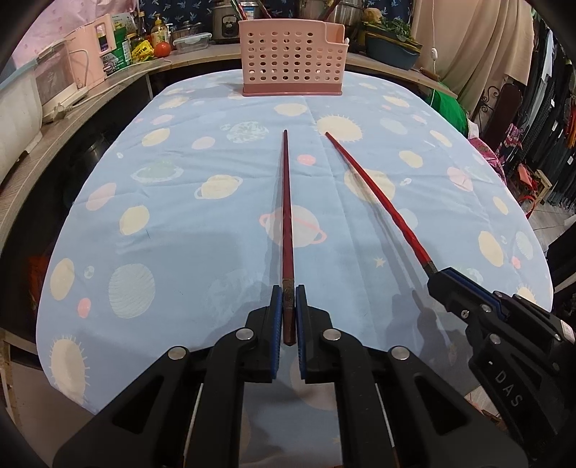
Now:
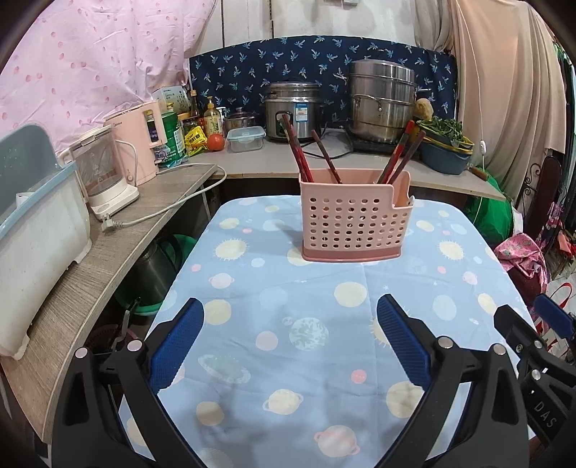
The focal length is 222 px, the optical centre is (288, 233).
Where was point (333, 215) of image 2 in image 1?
[270, 46]
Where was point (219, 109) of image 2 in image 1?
[166, 25]
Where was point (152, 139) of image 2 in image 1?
[102, 49]
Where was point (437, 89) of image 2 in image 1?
[390, 4]
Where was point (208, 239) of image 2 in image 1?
[152, 104]
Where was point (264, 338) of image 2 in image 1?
[200, 142]
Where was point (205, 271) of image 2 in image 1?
[147, 119]
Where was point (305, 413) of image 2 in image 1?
[245, 193]
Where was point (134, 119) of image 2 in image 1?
[87, 34]
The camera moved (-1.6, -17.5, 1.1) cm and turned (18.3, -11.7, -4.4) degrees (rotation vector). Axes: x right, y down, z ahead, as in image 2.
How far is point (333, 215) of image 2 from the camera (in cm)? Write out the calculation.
In image 1: (270, 46)
Lens distortion: too large to triangulate
Depth ≈ 32.9 cm
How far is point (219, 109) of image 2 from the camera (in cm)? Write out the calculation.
In image 1: (166, 25)
Lens distortion: too large to triangulate
Depth ≈ 98.1 cm
